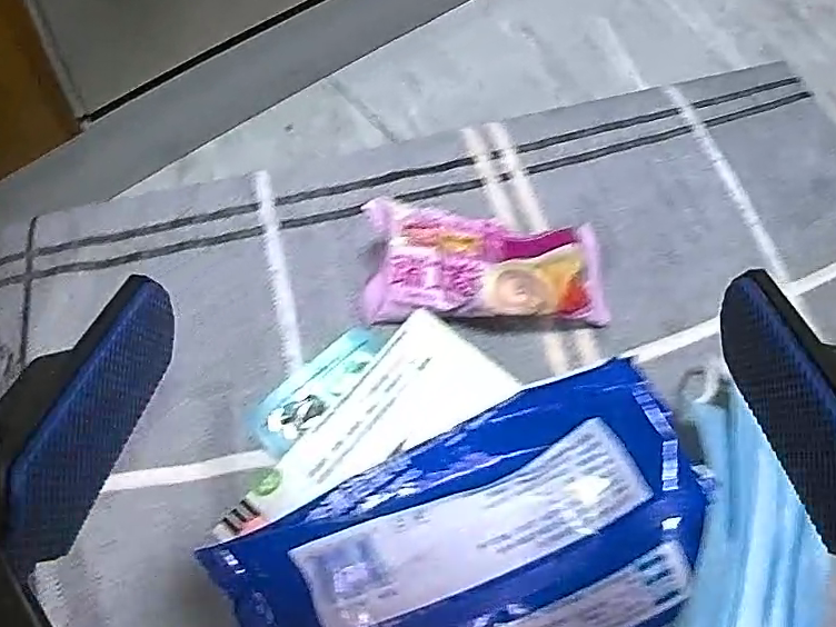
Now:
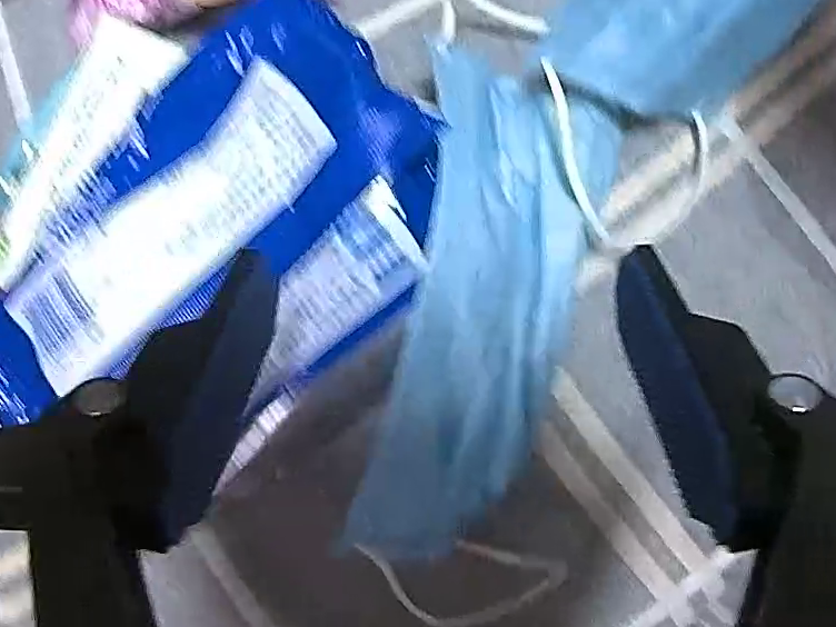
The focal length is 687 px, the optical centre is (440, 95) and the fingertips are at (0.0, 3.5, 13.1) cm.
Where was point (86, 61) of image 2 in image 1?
[393, 343]
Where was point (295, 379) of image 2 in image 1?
out of view
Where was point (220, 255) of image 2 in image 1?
[527, 561]
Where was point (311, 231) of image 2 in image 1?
[614, 562]
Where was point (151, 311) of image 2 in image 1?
[455, 593]
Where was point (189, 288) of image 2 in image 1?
[495, 582]
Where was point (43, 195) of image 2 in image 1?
[325, 446]
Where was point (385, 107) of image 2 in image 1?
[685, 475]
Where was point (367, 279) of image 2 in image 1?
[649, 601]
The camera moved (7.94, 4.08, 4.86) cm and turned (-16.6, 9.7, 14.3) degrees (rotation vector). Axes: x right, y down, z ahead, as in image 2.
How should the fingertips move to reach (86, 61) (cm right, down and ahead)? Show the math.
In image 1: (393, 343)
Lens distortion: too large to triangulate
Depth by eye ≈ 22.3 cm
Right of the camera ≈ -12.7 cm
Down from the camera ≈ -1.2 cm
From the fingertips = (right, down, depth) - fingertips = (-12.7, -1.2, 22.3) - (0.0, 3.5, 13.1) = (-12.7, -4.7, 9.2) cm
If I closed now, would that point be between the fingertips? no
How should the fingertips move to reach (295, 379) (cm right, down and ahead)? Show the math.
In image 1: out of view, so can't triangulate
Depth by eye ≈ 15.4 cm
Right of the camera ≈ -3.5 cm
Down from the camera ≈ 6.9 cm
From the fingertips = (right, down, depth) - fingertips = (-3.5, 6.9, 15.4) - (0.0, 3.5, 13.1) = (-3.5, 3.4, 2.3) cm
If I closed now, would that point be between the fingertips? no
